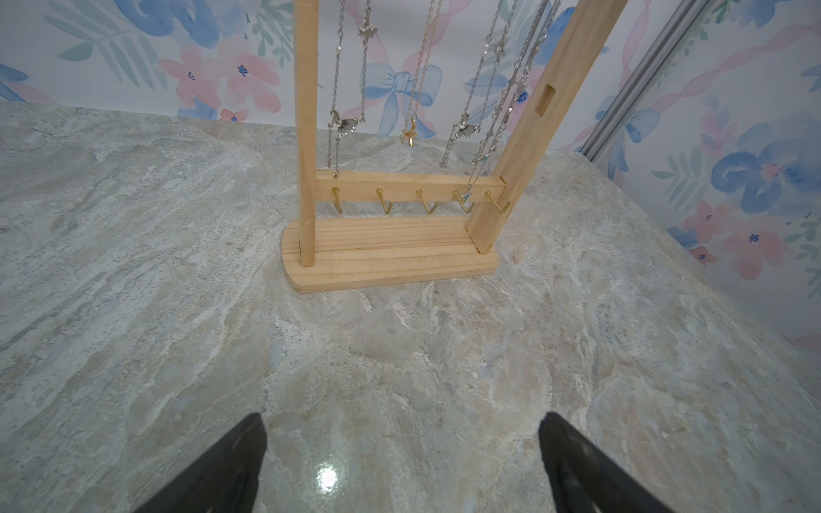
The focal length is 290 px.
[INFO] the jewelry display stand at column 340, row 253 horizontal side vs hand: left
[INFO] fingers to the jewelry display stand forward along the gripper's pointing direction: 0.210 meters
